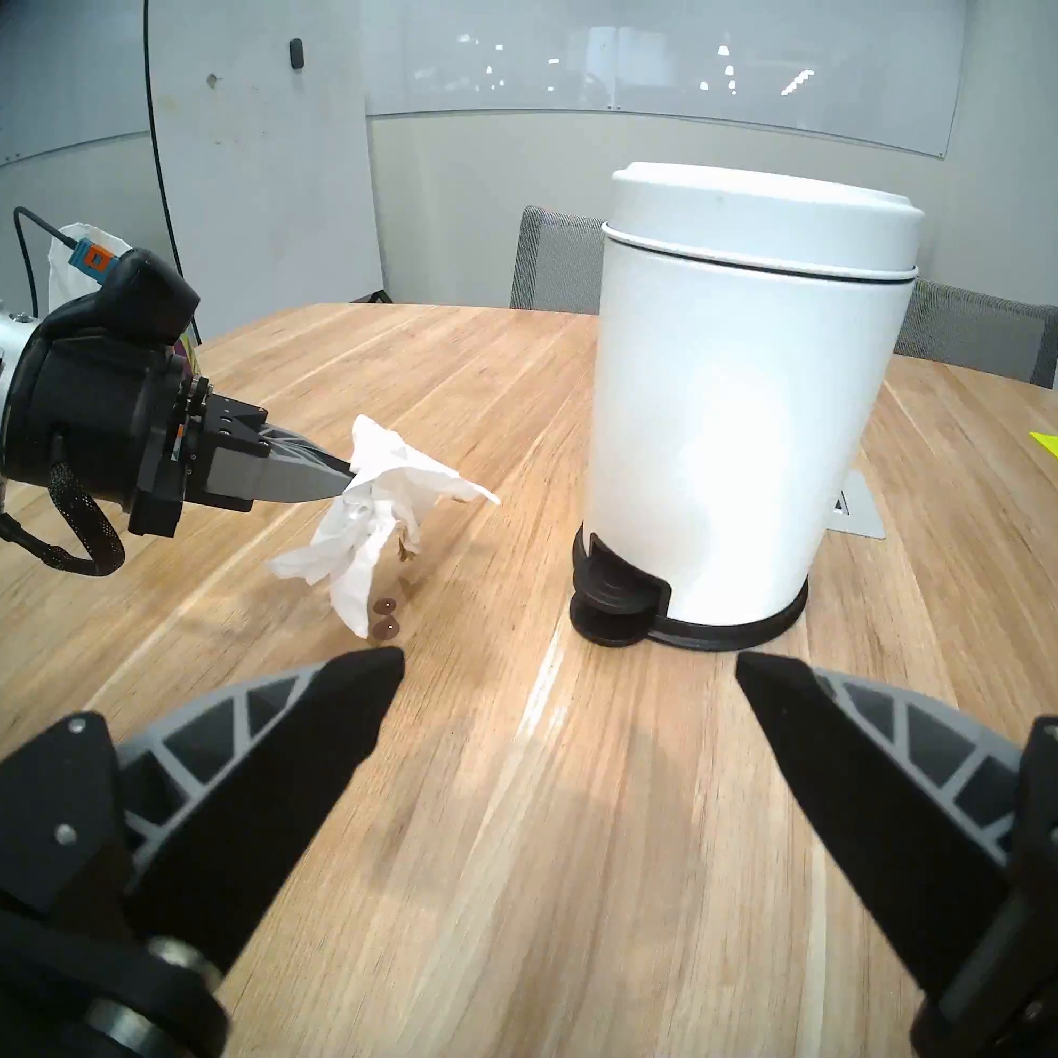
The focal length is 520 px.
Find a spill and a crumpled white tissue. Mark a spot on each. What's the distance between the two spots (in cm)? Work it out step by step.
Spill: pixel (386, 626), depth ≈ 34.4 cm
Crumpled white tissue: pixel (379, 510), depth ≈ 28.5 cm
Offset across the image ≈ 8.0 cm
Depth offset = 34.4 - 28.5 = 5.9 cm
Distance = √(offset across the image² + depth offset²) = √(8.0² + 5.9²) = 9.9 cm
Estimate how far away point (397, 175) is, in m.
2.567
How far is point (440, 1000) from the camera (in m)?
0.180
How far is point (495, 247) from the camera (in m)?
2.679
